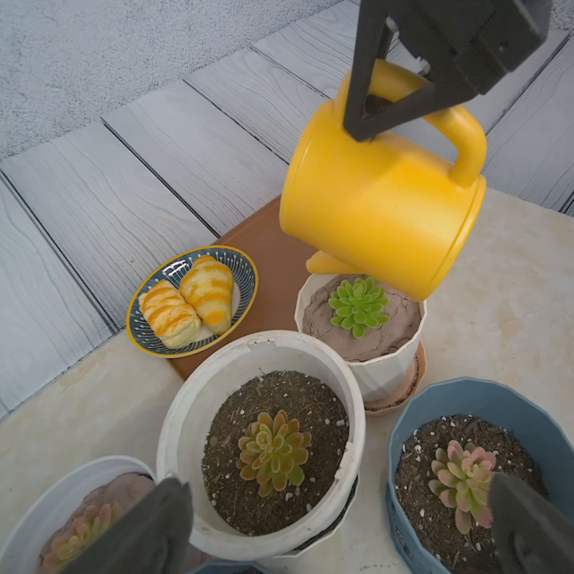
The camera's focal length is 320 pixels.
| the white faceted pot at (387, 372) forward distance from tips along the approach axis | 19.3 centimetres |
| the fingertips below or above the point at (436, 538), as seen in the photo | above |
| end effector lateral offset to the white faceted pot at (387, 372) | right 5.7 centimetres |
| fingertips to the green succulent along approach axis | 22.7 centimetres |
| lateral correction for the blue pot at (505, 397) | right |
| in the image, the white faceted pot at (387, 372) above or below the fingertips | above |
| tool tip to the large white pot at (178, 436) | 21.6 centimetres |
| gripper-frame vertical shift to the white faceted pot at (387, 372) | down 11.2 centimetres |
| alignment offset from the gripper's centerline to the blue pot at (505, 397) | right 14.6 centimetres and down 9.7 centimetres |
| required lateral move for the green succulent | right |
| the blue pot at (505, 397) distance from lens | 26.8 centimetres |
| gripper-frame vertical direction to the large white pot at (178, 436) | down |
